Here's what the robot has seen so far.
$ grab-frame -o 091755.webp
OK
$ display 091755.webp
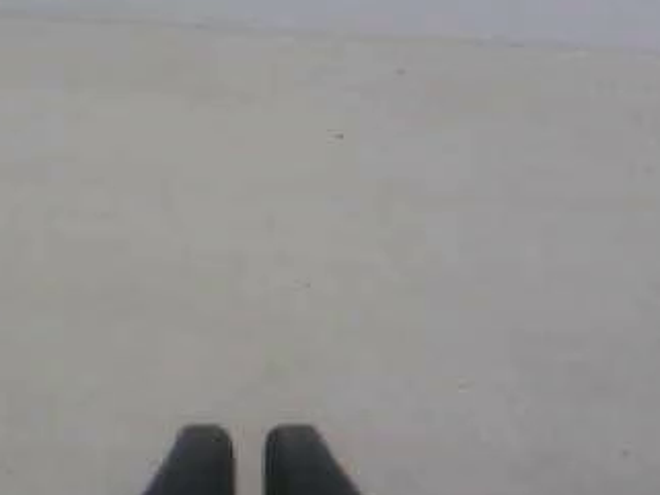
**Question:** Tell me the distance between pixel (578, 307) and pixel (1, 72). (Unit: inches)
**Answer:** Roughly 14.6 inches in a straight line.

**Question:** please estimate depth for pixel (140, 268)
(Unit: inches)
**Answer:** Pixel (140, 268) sits about 17.8 inches away.

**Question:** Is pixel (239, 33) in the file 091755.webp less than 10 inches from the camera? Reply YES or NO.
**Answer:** NO

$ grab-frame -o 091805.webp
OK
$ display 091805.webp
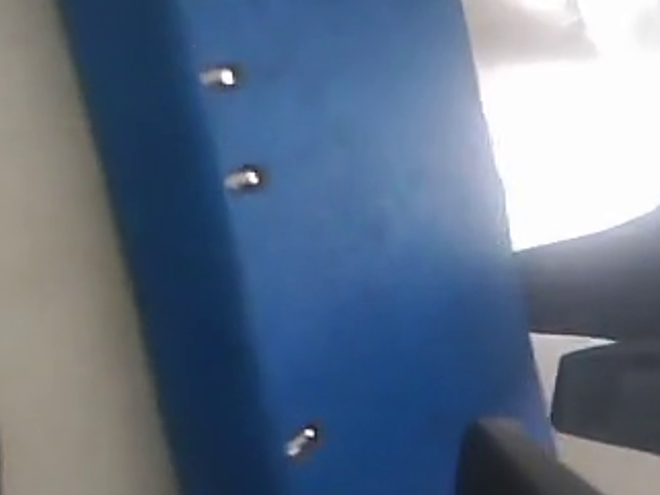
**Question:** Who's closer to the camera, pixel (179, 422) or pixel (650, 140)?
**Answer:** Pixel (179, 422), by the look of it.

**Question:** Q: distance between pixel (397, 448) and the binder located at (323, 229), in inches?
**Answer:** About 1.9 inches.

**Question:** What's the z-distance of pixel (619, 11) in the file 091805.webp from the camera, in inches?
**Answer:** Looks like 16.6 inches.

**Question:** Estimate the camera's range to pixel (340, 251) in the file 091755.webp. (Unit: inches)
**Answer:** 18.8 inches from the camera.

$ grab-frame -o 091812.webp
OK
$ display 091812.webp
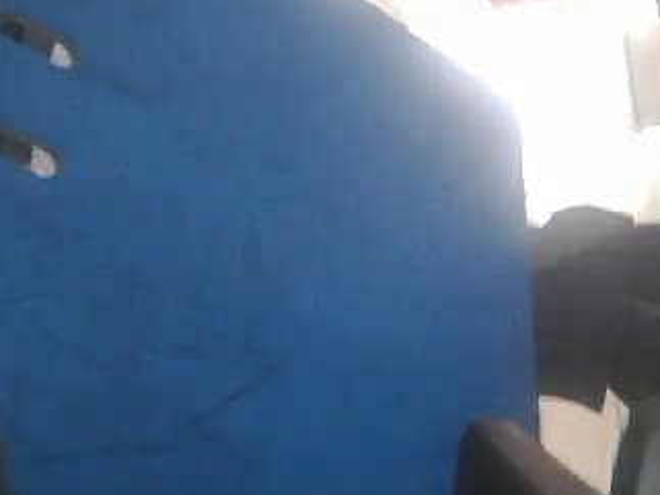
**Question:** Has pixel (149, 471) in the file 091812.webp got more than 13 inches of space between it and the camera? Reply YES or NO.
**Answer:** NO

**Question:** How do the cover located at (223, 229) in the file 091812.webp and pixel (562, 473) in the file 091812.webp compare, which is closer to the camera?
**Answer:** That would be pixel (562, 473) in the file 091812.webp.

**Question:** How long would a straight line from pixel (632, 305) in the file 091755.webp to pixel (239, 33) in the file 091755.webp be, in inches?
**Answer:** It comes to 13.4 inches.

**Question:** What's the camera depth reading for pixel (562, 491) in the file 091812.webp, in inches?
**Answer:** Somewhere near 4.0 inches.

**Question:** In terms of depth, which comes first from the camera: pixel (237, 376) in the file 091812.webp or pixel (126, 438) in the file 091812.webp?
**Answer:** That would be pixel (126, 438) in the file 091812.webp.

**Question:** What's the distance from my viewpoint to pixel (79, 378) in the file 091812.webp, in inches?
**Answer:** The depth is 5.5 inches.

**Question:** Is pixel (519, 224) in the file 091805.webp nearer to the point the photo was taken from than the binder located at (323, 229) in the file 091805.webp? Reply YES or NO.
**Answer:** NO

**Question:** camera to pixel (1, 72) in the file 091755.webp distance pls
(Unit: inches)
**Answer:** Depth: 24.0 inches.

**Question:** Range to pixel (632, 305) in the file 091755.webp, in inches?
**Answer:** About 18.2 inches from the camera.

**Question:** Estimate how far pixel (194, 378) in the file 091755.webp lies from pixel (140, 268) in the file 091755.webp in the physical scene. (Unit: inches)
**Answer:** About 3.1 inches.

